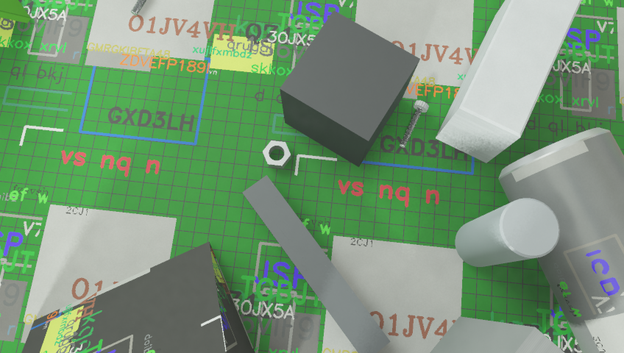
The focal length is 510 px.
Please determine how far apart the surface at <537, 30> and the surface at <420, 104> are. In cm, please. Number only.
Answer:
8.1
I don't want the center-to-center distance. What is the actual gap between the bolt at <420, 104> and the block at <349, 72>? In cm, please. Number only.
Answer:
0.9
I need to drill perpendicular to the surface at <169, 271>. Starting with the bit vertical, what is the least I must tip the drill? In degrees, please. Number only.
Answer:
53
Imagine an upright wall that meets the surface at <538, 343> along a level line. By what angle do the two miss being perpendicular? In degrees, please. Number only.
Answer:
0
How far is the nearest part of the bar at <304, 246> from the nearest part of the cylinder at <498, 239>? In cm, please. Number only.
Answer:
6.9
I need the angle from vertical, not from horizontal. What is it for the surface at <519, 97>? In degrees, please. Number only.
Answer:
90
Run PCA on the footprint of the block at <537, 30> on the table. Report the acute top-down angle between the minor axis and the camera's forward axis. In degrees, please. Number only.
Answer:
62
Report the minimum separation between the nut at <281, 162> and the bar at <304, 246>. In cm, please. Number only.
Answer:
1.0
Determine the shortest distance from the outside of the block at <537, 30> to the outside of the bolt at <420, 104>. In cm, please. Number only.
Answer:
1.3
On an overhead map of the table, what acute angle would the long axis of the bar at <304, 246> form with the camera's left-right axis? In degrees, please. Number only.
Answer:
53
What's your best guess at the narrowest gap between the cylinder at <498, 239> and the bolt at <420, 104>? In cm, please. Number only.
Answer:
6.2
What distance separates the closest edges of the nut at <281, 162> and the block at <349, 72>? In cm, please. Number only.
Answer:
1.3
